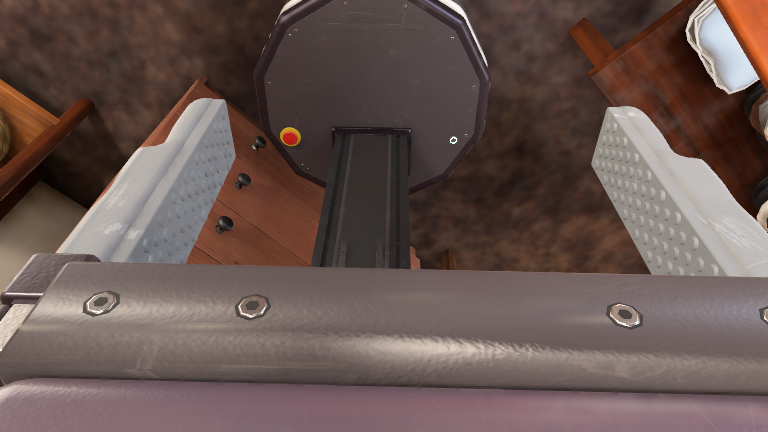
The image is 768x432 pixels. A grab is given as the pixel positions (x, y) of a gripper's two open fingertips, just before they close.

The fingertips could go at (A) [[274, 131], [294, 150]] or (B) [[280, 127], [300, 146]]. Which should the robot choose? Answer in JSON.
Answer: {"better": "B", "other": "slips"}

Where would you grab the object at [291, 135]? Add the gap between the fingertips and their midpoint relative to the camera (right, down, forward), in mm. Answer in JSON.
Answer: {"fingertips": [[278, 132], [302, 141]], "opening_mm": 57, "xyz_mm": [-214, -181, 1218]}

